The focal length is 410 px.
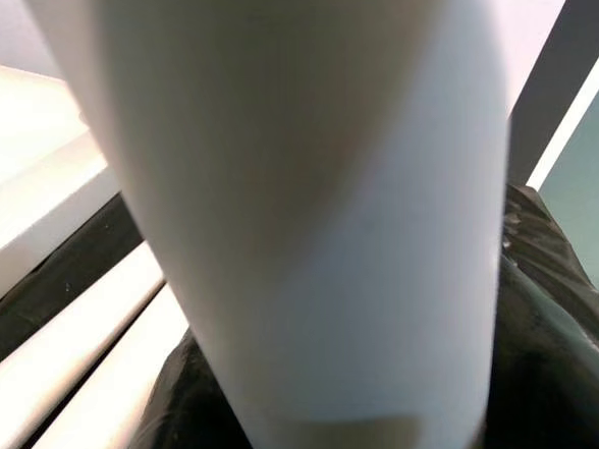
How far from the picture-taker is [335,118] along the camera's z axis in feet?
0.146

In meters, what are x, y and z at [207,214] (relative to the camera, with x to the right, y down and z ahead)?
(-0.012, -0.001, 0.052)

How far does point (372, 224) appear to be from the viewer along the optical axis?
0.050 m

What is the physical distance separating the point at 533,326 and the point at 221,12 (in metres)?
0.060

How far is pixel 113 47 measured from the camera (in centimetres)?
4.2

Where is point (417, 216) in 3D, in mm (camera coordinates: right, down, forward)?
(15, -1, 51)

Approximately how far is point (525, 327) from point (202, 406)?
5.0 cm

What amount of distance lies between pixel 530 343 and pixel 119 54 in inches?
2.58

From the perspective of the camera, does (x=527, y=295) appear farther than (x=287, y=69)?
Yes

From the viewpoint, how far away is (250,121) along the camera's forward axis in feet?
0.148

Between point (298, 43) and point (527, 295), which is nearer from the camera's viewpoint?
point (298, 43)

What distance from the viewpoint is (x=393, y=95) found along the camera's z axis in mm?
45

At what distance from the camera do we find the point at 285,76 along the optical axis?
1.67 inches

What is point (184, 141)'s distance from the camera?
4.7cm

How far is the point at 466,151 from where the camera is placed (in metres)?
0.050

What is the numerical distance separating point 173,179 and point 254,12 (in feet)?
0.071

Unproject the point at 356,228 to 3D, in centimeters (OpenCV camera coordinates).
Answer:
(0.7, 0.0, 5.0)

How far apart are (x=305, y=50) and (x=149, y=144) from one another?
0.021m

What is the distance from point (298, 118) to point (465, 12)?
0.070 feet

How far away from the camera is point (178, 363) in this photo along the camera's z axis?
0.220ft
